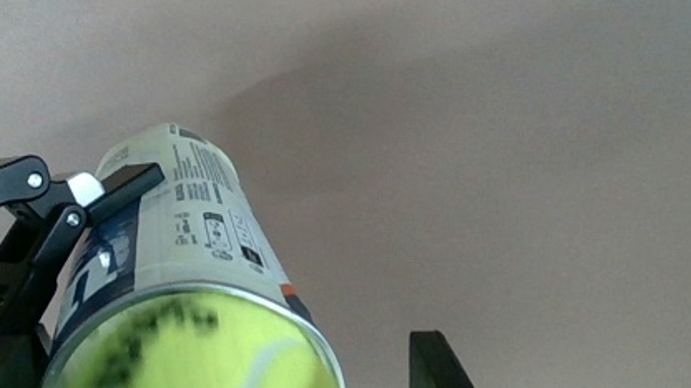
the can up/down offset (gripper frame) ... up 2.5 centimeters
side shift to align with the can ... left 1.0 centimeters
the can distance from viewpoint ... 17.2 centimeters
